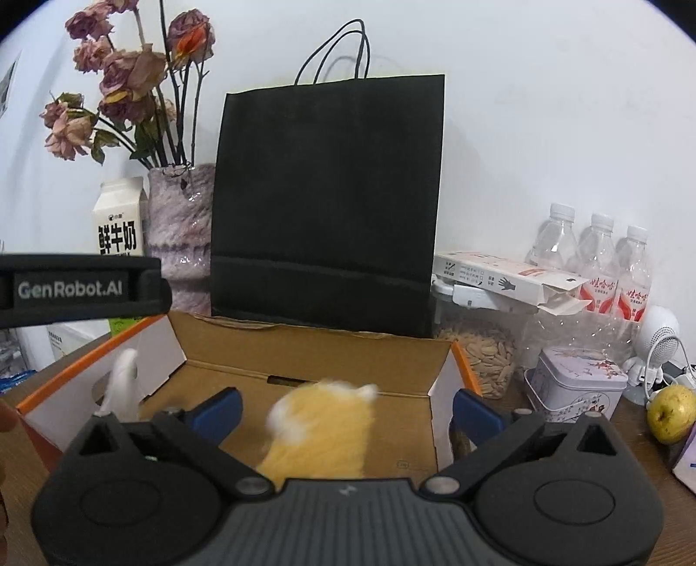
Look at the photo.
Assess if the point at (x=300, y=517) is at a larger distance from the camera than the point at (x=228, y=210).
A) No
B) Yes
A
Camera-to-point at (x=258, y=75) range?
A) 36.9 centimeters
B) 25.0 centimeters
A
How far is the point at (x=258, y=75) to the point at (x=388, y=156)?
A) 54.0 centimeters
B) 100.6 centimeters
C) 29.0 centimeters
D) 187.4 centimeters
C
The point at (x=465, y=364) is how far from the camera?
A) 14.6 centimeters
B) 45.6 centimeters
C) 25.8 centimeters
C
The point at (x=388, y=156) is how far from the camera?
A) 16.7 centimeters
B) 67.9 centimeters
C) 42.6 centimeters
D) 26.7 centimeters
D
